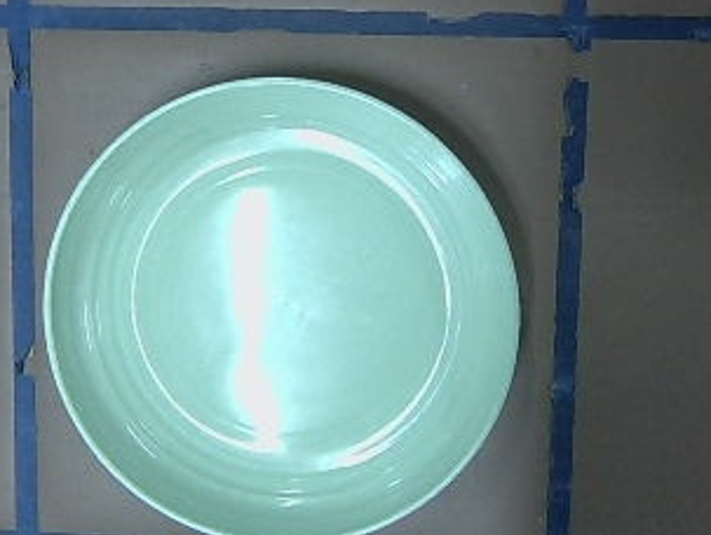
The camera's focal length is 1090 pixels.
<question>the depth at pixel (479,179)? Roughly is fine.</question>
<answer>19 inches</answer>
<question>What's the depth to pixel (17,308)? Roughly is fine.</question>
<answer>20 inches</answer>
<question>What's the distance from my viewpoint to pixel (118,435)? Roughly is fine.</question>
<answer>20 inches</answer>
